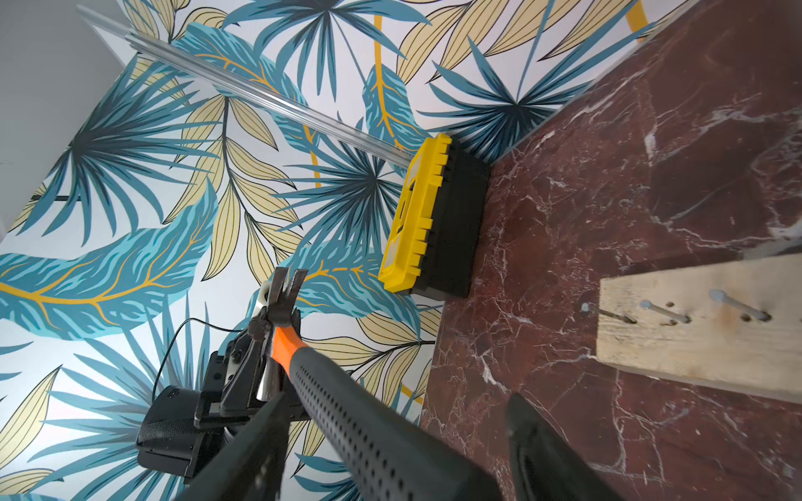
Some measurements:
Operator check: the wooden block left or right of TCP?
right

distance left right from fingers to the nail located at (719, 296)?
Just about 20.5 cm to the right.

Would the gripper still be short of the nail located at (719, 296) after advancing 20 cm in the direction it points?
nope

Tell me how much farther the gripper must advance to line up with the wooden block.
8.3 cm from the fingertips.

